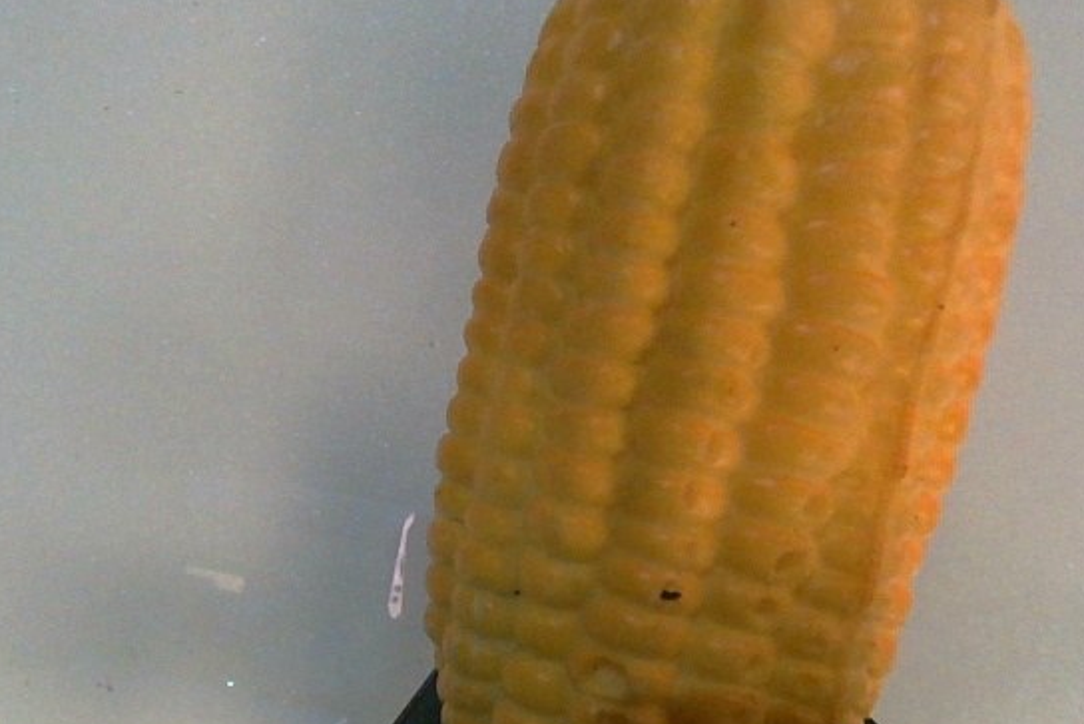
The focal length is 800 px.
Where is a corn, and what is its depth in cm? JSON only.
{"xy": [756, 204], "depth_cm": 5.8}
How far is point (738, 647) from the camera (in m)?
0.06
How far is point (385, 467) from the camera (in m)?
0.12
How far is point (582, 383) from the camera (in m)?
0.06
